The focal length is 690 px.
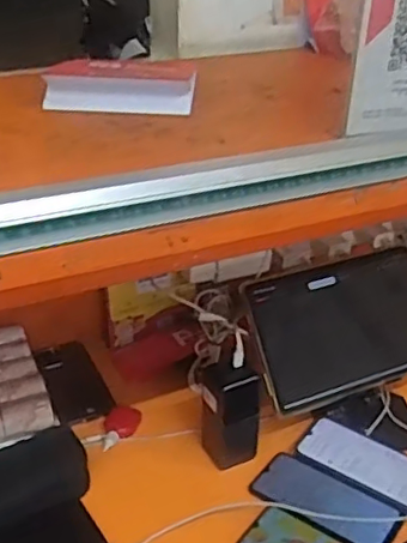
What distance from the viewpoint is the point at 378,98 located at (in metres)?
0.64

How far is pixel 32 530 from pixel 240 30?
2.139 ft

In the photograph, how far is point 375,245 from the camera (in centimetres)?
108.3

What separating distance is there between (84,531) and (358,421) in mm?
384

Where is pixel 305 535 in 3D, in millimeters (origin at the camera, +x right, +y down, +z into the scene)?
(110, 282, 724)

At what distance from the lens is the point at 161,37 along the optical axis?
92.6cm

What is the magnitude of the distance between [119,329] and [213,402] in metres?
0.26

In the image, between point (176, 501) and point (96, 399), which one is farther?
point (96, 399)

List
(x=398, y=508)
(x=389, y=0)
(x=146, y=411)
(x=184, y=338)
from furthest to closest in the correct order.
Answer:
(x=184, y=338) → (x=146, y=411) → (x=398, y=508) → (x=389, y=0)

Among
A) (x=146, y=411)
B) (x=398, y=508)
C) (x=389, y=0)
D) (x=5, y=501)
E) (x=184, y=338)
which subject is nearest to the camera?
(x=389, y=0)

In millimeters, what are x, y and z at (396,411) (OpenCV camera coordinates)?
(254, 184, 894)

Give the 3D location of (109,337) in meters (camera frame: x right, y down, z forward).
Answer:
(-0.139, 0.098, 1.018)

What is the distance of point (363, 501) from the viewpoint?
0.76 m

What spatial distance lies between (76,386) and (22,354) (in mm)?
91

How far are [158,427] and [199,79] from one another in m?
0.42

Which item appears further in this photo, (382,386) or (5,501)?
(382,386)

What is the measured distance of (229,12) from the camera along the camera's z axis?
0.89 m

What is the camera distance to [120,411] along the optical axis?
89.1cm

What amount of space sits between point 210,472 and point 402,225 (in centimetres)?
55.5

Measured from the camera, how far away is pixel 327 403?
35.26 inches

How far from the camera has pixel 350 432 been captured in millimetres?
849

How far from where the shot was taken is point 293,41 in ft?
3.12

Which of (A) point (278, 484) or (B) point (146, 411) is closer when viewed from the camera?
(A) point (278, 484)
